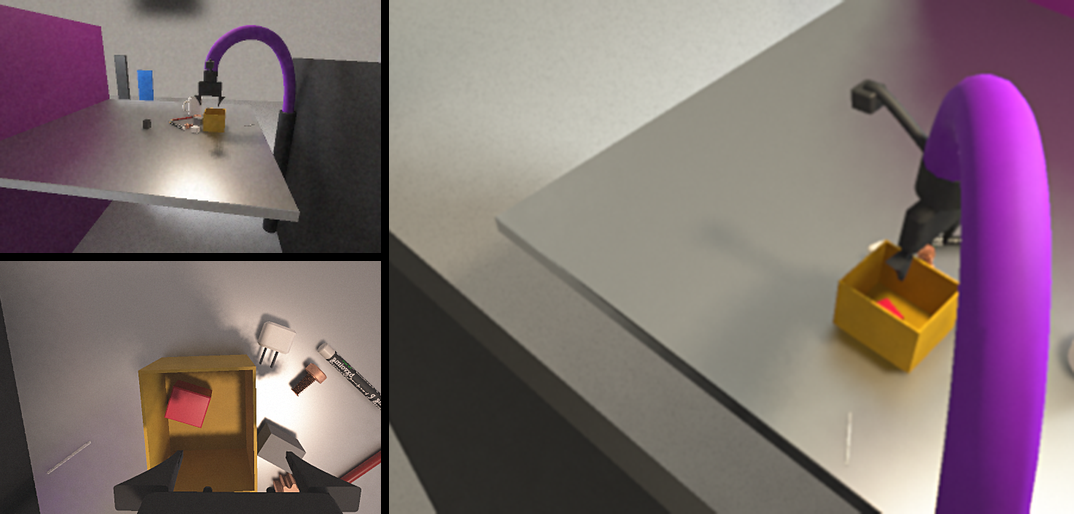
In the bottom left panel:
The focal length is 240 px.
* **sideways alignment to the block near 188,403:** Left 0.04 m.
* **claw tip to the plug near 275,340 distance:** 0.12 m.
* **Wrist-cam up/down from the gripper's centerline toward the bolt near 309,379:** Up.
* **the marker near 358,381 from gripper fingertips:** 0.17 m.
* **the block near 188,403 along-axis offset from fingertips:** 0.07 m.
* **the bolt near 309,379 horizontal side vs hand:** Right.
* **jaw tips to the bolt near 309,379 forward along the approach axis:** 0.08 m.
